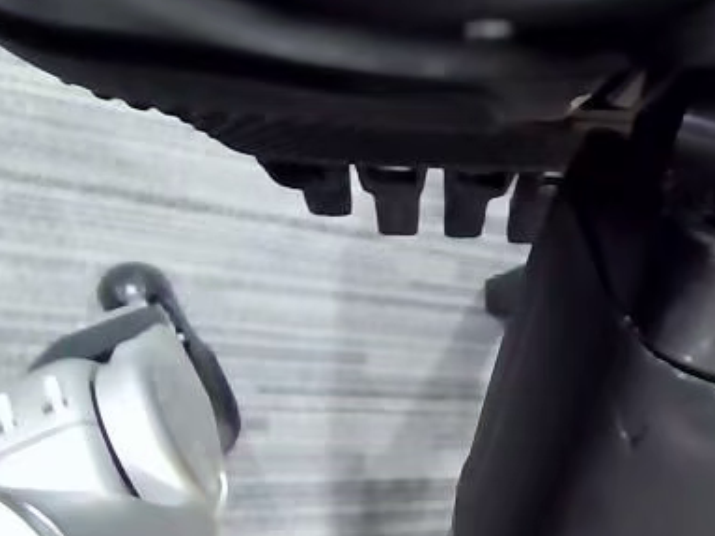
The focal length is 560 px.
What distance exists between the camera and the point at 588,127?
62 mm

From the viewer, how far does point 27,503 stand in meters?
0.183

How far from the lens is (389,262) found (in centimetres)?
66.9

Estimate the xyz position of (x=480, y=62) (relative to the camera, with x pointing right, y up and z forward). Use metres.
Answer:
(0.011, 0.018, 0.050)

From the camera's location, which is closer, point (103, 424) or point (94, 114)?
point (103, 424)

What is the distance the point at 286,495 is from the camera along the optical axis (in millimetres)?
608

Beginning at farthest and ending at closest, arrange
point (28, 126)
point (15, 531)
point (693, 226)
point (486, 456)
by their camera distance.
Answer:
point (28, 126), point (15, 531), point (486, 456), point (693, 226)

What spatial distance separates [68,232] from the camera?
1.985 feet

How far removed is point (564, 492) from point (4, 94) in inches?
27.05

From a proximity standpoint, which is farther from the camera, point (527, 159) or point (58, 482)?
point (58, 482)

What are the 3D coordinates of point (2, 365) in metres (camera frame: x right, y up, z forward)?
(-0.320, -0.093, 0.576)

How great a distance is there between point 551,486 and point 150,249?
604mm

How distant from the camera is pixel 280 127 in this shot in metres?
0.078

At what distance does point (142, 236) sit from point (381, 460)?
13.62 inches

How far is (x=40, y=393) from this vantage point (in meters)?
0.256

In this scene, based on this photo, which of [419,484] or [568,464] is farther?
[419,484]

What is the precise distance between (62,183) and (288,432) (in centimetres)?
32.8

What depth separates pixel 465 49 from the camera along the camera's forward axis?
4.9 centimetres

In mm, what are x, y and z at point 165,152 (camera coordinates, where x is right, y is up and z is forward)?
(-193, 115, 636)

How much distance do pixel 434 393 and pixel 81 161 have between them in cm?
43.5

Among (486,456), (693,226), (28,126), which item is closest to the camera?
(693,226)

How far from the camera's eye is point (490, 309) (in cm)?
68.4

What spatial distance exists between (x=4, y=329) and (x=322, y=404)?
0.979 feet
